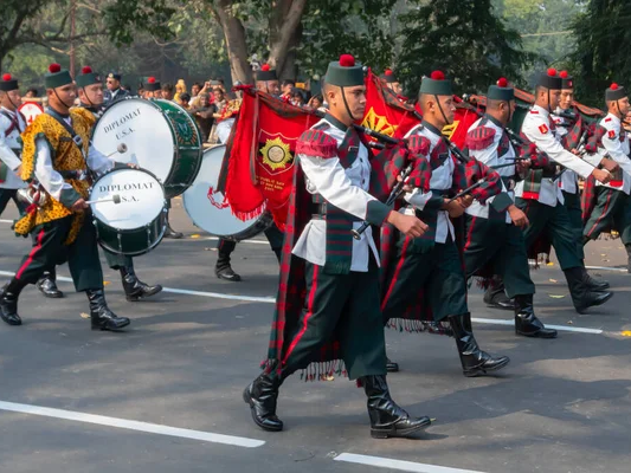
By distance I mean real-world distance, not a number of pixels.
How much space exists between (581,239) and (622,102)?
161cm

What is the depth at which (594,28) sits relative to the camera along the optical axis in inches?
820

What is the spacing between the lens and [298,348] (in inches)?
241

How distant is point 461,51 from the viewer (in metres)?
22.8

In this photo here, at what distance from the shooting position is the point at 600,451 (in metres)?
5.92

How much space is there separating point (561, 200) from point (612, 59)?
11802 millimetres

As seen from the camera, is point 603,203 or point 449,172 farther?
point 603,203

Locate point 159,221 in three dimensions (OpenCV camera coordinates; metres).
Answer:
(-1.12, -0.11, 8.64)

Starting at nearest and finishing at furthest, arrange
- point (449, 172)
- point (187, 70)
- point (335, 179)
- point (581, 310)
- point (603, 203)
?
point (335, 179)
point (449, 172)
point (581, 310)
point (603, 203)
point (187, 70)

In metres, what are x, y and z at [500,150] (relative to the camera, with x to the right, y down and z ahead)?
(1.31, -0.61, 8.55)

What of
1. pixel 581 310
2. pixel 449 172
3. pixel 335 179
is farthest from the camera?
pixel 581 310

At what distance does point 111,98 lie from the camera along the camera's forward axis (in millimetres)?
14429

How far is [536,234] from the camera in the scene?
9.67 m

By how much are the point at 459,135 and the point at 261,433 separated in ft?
12.1

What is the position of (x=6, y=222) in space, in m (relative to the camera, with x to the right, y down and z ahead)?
(-3.74, -0.17, 14.70)

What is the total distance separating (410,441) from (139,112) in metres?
4.74

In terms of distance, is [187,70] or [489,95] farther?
[187,70]

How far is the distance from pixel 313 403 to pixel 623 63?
50.0ft

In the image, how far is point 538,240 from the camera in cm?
992

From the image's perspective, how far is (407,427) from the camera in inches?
235

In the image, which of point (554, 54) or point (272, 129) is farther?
point (554, 54)

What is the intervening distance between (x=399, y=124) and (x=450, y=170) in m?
0.86

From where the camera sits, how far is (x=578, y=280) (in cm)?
958
